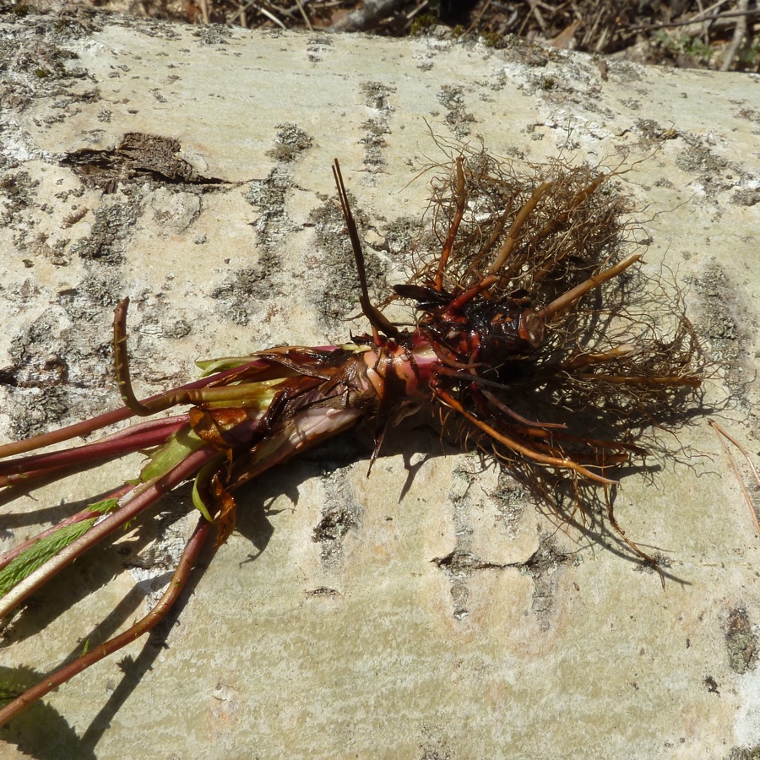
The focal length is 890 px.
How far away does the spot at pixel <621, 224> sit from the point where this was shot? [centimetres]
23.8
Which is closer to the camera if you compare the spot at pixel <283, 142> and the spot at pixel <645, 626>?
spot at pixel <645, 626>
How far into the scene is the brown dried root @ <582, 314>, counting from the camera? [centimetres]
22.1
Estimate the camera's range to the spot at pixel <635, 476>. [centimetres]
21.5
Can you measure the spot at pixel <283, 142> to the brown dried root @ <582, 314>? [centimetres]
9.4
